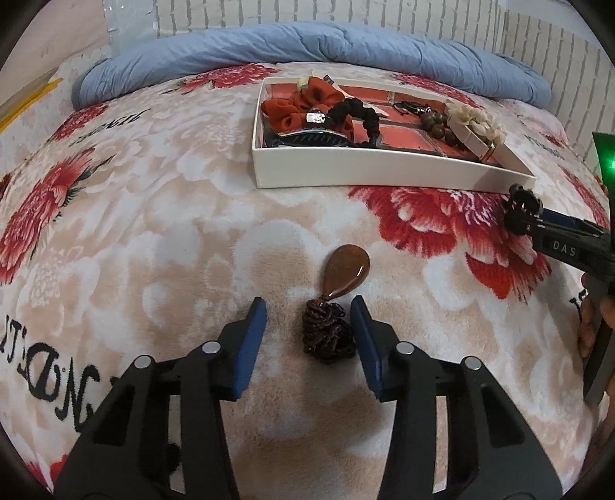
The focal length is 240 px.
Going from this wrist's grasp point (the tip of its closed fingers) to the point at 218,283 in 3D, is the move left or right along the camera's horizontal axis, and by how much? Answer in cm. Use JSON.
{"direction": "left", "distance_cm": 5.1}

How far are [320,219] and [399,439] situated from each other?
0.456 ft

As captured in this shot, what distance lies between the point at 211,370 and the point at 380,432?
0.083 m

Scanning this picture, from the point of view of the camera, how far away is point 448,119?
0.771 ft

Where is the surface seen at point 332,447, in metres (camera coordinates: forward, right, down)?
(0.078, 0.011, 0.092)

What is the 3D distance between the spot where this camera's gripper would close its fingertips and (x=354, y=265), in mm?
36

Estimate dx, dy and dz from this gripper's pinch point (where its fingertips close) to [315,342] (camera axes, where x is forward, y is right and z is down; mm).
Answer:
(-25, 4, 11)

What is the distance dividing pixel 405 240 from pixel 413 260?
0.016 meters

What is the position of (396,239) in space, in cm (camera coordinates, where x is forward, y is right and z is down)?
(15.5, 6.1, -0.4)

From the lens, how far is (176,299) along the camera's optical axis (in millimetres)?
119

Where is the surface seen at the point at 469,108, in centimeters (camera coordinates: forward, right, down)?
(21.1, 20.6, -17.3)

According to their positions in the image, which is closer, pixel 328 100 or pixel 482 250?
pixel 482 250

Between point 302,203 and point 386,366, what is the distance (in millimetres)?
127

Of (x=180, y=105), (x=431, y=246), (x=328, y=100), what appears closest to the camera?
(x=431, y=246)

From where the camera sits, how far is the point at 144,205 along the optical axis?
0.530ft

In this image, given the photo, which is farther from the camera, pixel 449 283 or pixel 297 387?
pixel 449 283

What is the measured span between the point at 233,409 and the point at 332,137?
0.197 meters

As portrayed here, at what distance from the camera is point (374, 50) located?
520mm

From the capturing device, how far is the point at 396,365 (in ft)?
0.227

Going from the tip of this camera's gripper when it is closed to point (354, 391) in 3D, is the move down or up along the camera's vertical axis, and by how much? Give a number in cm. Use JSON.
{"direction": "down", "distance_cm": 3.5}

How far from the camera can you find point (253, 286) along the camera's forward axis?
12.9cm

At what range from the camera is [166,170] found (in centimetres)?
19.0

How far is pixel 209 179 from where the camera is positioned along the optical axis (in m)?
0.179

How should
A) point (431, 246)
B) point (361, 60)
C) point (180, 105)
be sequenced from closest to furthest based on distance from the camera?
point (431, 246) → point (180, 105) → point (361, 60)

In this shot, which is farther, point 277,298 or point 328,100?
point 328,100

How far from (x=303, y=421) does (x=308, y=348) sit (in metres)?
0.037

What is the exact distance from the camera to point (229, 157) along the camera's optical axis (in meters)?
0.199
